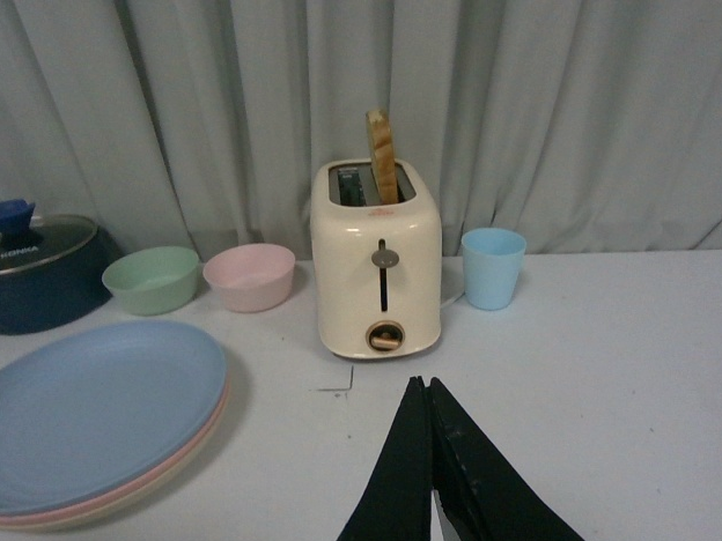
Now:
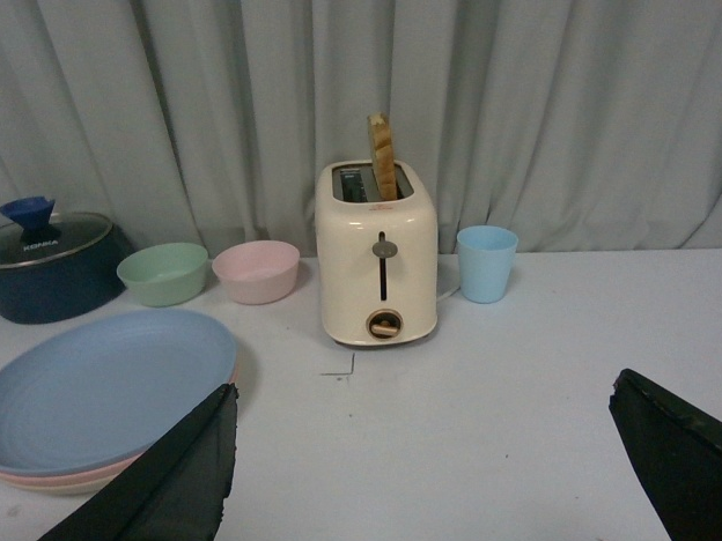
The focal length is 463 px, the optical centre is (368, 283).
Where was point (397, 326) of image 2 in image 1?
[399, 338]
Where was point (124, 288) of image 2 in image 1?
[110, 296]
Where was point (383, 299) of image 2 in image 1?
[384, 311]
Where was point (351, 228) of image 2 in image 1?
[348, 235]
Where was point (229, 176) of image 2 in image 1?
[220, 176]
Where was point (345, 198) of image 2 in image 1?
[342, 201]
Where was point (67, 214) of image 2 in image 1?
[49, 217]
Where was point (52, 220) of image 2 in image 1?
[33, 224]
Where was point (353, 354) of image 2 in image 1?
[352, 367]
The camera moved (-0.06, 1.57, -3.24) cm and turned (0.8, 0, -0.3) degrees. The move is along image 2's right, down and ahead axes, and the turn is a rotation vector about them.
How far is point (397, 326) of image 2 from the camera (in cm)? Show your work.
Same point in image 1: (399, 338)
Lens distortion: small
With the camera's turn undone = (399, 338) rotated by (-0.8, 0, 0.3) degrees = (399, 345)
Parallax in y = 345 - 326 = 19 px
Pixels from centre = 345 - 283 = 62 px
Depth = (focal length * move down - pixels from centre * move ahead) / parallax = (463 * 1.57 - 62 * (-3.24)) / 19 = (726.91 - (-200.88)) / 19 = 927.79 / 19 = 48.8 cm
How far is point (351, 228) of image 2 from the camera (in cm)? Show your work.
Same point in image 1: (348, 235)
Lens distortion: small
With the camera's turn undone = (348, 235) rotated by (-0.8, 0, 0.3) degrees = (348, 241)
Parallax in y = 241 - 228 = 13 px
Pixels from centre = 241 - 283 = -42 px
Depth = (focal length * move down - pixels from centre * move ahead) / parallax = (463 * 1.57 - (-42) * (-3.24)) / 13 = (726.91 - 136.08) / 13 = 590.83 / 13 = 45.4 cm
